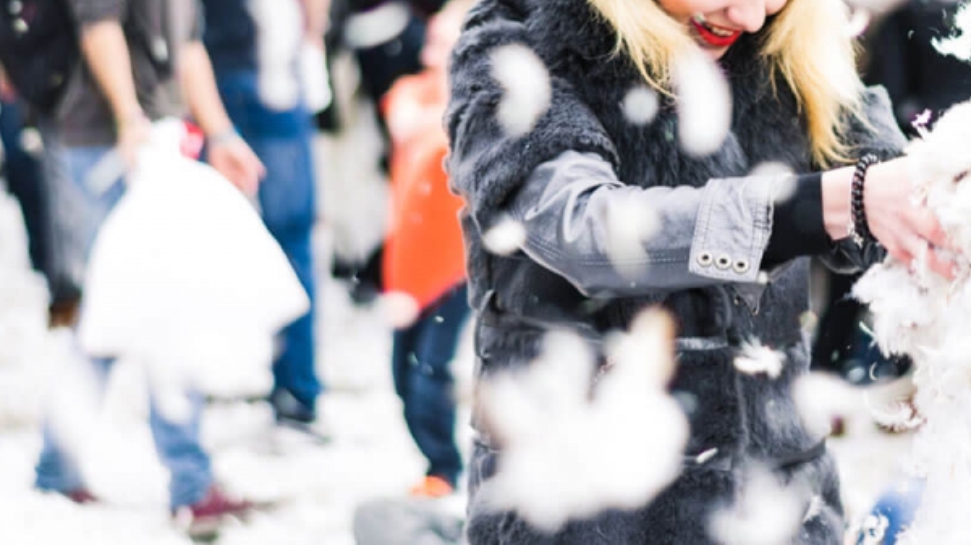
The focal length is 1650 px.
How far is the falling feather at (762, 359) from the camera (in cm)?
213.9
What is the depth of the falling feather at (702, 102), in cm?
213.1
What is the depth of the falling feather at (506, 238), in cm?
196.5
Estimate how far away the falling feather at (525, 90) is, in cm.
200.0
